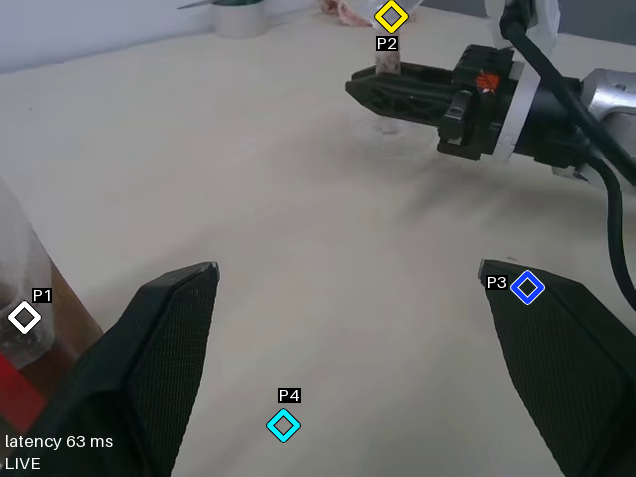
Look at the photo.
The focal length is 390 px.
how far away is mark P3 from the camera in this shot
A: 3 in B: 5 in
A
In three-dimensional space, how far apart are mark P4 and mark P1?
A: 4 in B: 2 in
A
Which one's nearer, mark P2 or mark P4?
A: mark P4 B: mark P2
A
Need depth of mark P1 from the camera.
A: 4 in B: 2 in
A
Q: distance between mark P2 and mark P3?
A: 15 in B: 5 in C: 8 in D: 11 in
C
